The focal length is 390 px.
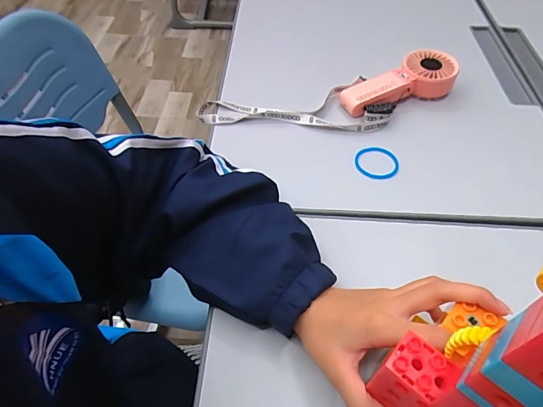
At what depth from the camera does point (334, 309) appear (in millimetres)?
325

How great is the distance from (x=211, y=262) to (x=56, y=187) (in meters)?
0.15

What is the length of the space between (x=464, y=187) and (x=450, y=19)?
24.58 inches

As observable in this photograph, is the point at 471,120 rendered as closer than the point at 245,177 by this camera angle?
No

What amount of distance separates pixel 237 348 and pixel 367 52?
3.325 feet

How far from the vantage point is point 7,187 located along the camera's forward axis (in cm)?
24.5

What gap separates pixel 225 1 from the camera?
85.71 inches

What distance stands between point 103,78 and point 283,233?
551mm

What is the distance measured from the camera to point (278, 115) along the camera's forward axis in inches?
21.87

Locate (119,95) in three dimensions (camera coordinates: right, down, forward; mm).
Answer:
(-313, -222, 802)

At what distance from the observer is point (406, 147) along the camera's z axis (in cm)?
57.9

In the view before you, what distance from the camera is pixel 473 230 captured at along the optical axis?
1.477ft

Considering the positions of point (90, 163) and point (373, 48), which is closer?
point (90, 163)

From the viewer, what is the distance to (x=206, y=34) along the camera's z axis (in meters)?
1.92

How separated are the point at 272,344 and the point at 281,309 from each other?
4.7 centimetres

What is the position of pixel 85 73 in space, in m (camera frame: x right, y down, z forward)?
(-0.337, -0.236, 0.704)

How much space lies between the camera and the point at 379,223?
0.46m

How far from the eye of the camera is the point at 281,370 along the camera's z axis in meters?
0.35

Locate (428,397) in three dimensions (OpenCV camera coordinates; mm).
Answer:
(94, 116, 232)

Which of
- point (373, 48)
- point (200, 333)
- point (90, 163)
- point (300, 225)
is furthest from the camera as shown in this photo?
point (373, 48)

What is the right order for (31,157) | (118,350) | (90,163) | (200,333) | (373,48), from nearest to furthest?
(31,157) → (90,163) → (118,350) → (200,333) → (373,48)

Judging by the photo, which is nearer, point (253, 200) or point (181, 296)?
point (253, 200)

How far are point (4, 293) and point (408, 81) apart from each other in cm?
54.8
